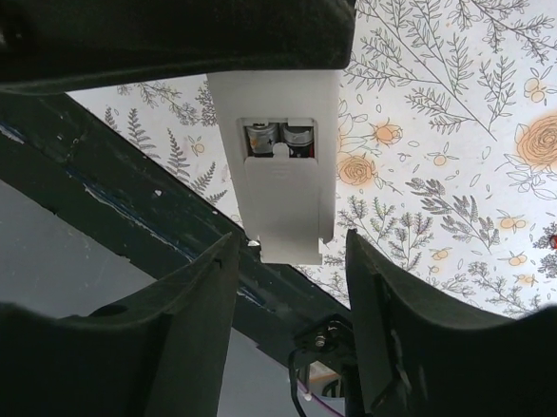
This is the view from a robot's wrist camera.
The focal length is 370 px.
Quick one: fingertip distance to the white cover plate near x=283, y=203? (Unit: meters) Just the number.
0.023
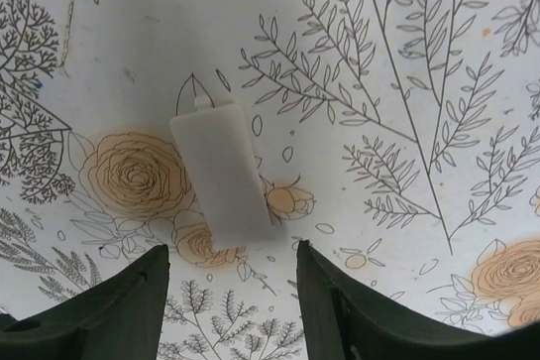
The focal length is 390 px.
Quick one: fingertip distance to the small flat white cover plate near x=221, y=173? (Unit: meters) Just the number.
0.031
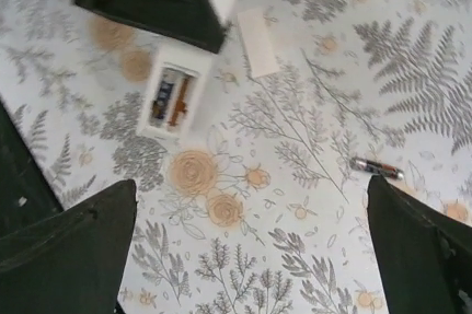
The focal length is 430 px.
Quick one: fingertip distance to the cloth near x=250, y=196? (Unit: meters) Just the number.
0.218
